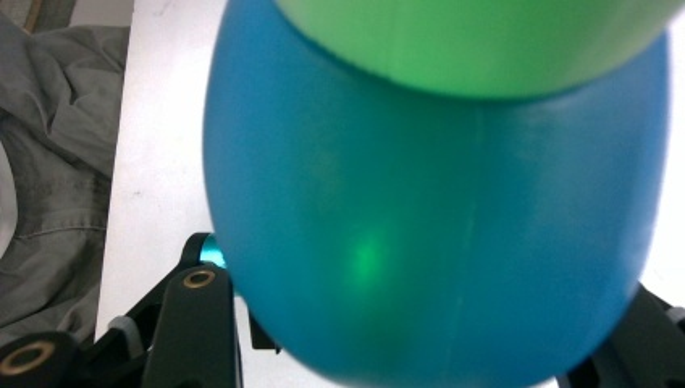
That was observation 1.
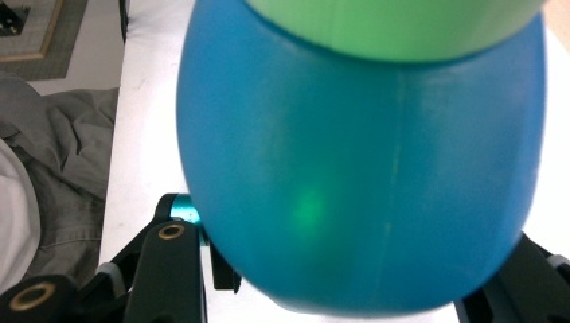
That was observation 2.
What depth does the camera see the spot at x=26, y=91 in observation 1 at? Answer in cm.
25.9
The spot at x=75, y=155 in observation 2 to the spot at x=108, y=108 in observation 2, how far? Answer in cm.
7.2
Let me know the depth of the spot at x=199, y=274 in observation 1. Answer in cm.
7.7
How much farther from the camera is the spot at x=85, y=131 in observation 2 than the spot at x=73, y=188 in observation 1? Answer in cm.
6.0
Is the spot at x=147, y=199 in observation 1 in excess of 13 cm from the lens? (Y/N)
Y.
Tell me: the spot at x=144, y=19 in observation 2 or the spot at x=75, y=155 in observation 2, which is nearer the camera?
spot at x=75, y=155 in observation 2
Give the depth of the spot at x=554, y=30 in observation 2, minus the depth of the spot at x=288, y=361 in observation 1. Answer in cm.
17.3
